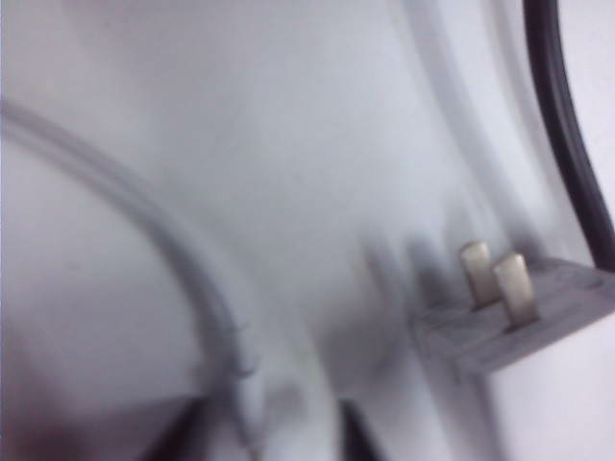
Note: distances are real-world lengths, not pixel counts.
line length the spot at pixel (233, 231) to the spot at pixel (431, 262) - 5 centimeters
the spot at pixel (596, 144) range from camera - 11 centimeters
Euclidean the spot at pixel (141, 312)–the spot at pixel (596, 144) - 12 centimeters
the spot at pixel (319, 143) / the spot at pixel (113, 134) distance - 4 centimeters
